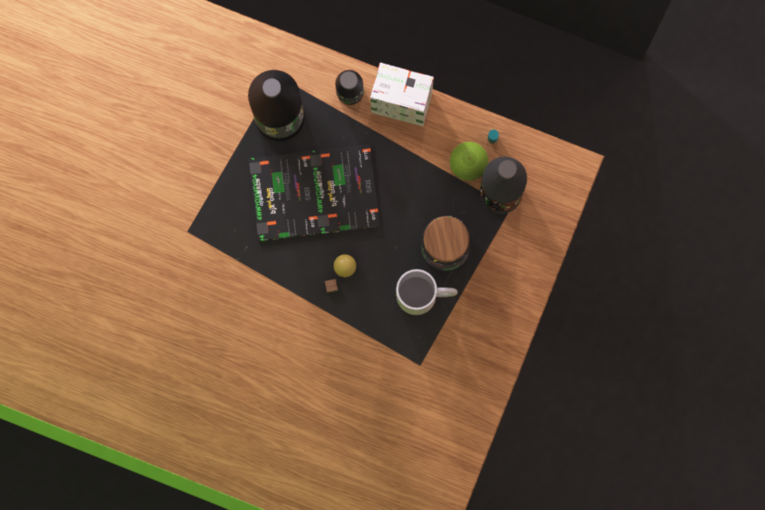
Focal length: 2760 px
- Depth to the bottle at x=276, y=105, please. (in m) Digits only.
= 4.6
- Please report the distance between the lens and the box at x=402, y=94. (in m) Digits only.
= 4.8
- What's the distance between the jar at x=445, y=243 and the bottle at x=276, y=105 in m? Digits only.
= 0.4
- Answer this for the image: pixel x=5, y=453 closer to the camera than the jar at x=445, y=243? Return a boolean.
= False
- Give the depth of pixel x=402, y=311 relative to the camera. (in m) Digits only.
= 4.9
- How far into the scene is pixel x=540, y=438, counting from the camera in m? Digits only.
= 5.5
